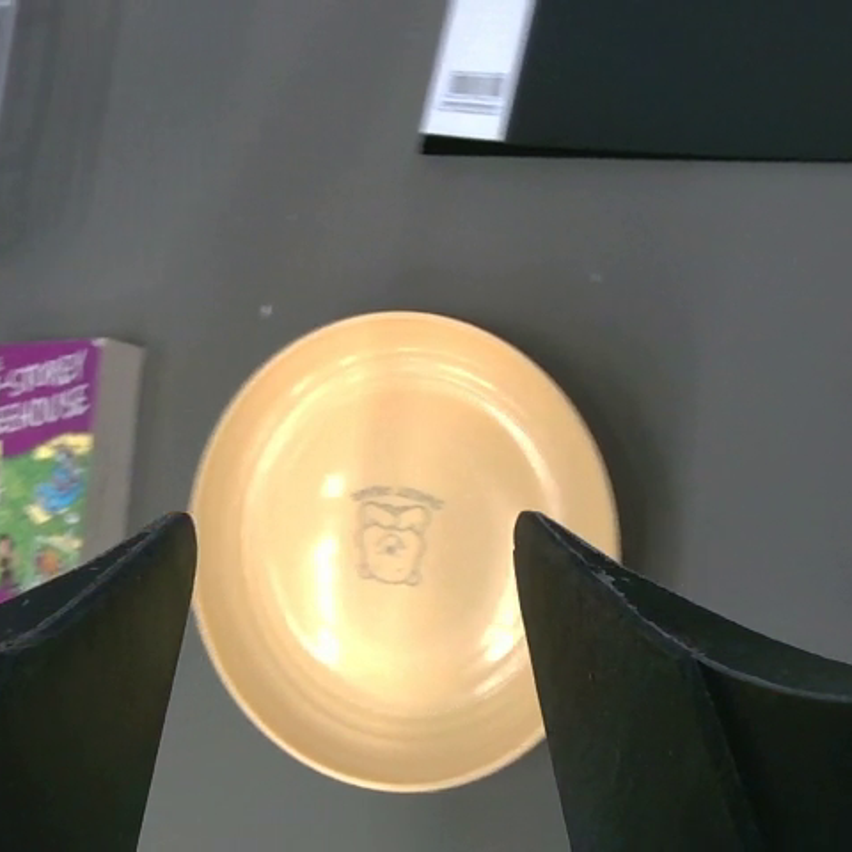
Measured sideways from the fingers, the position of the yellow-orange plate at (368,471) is 3 millimetres right.
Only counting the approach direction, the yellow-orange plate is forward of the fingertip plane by 113 millimetres.
